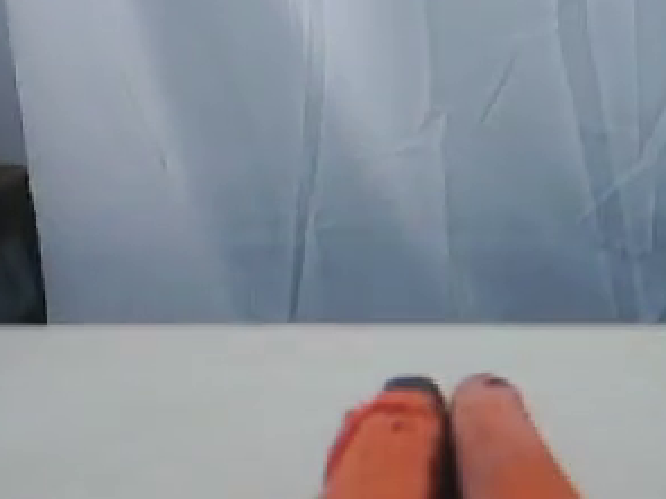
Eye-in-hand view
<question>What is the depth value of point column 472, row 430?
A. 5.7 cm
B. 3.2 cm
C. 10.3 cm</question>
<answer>C</answer>
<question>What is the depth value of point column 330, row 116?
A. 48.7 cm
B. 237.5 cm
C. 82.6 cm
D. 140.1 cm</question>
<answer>C</answer>
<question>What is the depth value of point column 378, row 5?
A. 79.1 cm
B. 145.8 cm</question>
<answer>A</answer>
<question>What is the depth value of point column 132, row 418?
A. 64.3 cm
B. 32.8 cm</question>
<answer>A</answer>
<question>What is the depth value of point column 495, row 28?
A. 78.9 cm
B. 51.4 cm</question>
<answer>A</answer>
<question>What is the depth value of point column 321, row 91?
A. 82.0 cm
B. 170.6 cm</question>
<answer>A</answer>
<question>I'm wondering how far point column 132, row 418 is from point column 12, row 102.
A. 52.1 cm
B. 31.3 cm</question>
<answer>B</answer>
